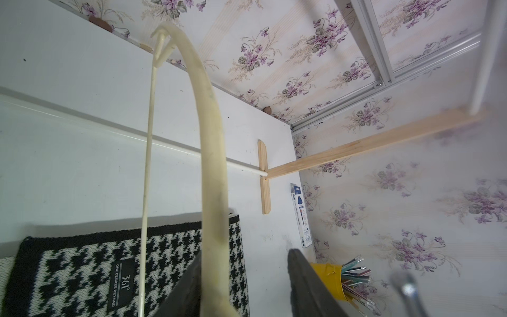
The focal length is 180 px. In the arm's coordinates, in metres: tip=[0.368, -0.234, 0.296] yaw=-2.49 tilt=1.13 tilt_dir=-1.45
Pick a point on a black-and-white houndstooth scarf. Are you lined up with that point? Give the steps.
Black-and-white houndstooth scarf: pixel (60, 275)
Spot straight below the gripper: (118, 248)
Offset right in the picture ~ -0.053 m
Offset up in the picture ~ -0.028 m
Picture right, in the arm's axes = (cos(yaw), sin(yaw)) = (cos(-2.49), sin(-2.49)) = (-0.795, -0.606)
Picture up, in the arm's axes = (-sin(yaw), cos(yaw)) = (0.606, -0.795)
Move = offset right * picture right + offset up * picture up = -0.053 * (-0.795, -0.606) + (-0.028) * (0.606, -0.795) = (0.025, 0.054) m
New position = tip + move = (0.368, -0.234) + (0.025, 0.054) = (0.393, -0.180) m
Distance to move = sqrt(0.025**2 + 0.054**2) = 0.060 m
Lined up (within 0.02 m)? 0.060 >= 0.02, so no
